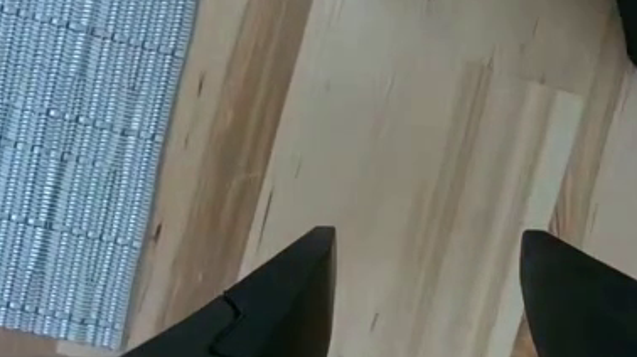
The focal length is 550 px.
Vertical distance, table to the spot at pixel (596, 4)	0 cm
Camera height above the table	16 cm
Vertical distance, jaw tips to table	6 cm
